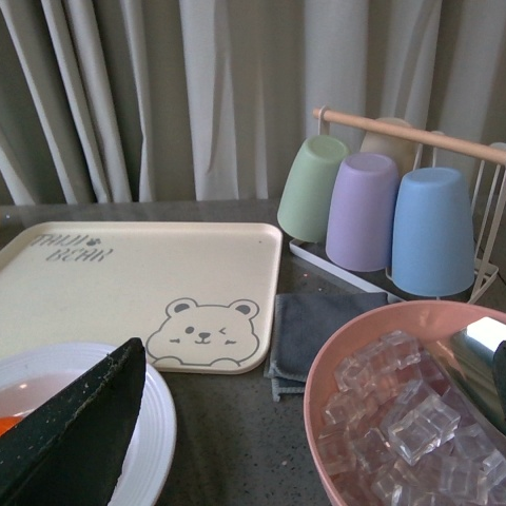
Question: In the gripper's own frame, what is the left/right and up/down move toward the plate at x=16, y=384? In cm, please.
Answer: left by 23.8 centimetres, down by 20.1 centimetres

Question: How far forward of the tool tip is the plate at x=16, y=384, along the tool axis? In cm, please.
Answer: 17.6 centimetres

